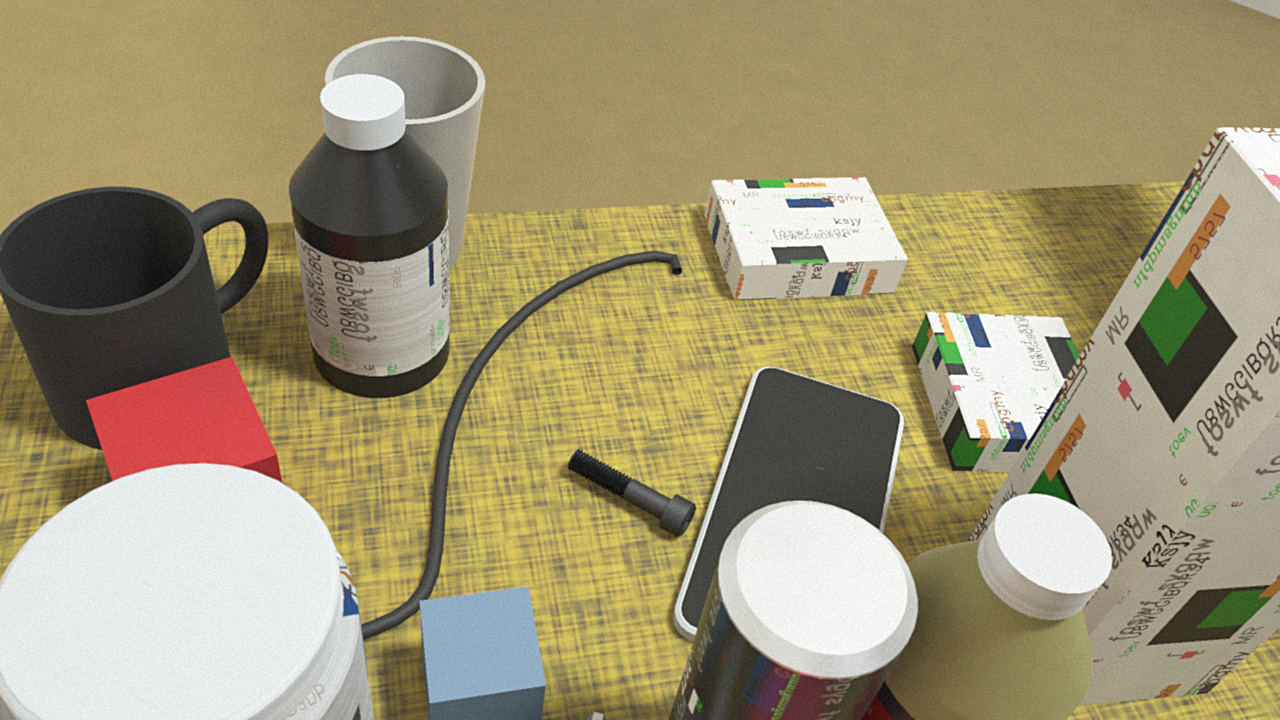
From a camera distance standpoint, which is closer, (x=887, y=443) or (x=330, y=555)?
(x=330, y=555)

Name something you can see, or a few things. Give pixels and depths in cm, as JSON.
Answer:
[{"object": "bottle", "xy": [1001, 620], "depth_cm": 28.1}]

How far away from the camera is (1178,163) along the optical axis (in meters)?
1.877

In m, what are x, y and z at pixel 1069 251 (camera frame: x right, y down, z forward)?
(0.243, -0.061, 0.609)

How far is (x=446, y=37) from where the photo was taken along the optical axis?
6.141 feet

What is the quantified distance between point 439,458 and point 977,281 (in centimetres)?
30.8

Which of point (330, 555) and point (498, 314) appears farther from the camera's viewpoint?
point (498, 314)

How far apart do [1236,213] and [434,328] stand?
305 mm

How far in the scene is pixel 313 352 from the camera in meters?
0.478

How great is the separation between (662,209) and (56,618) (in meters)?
0.410

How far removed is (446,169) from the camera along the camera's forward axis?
48.1 centimetres

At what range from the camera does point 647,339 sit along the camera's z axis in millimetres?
521

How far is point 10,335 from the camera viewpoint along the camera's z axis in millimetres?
475

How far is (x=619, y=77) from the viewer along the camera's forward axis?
185.1cm

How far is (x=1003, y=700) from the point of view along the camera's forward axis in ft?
0.939

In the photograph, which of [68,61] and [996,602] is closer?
[996,602]

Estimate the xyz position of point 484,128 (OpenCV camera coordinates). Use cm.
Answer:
(-24.6, -36.6, 170.3)

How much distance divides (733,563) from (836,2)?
6.669 feet
